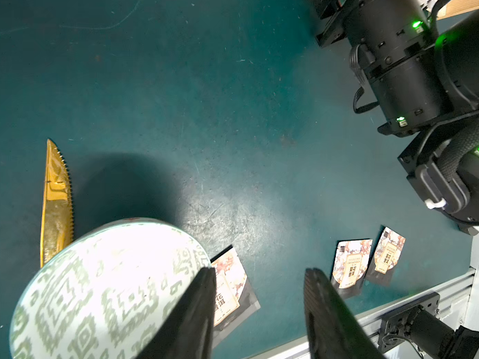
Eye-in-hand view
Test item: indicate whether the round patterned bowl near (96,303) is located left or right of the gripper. left
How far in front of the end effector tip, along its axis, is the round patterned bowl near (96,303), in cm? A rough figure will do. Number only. 5
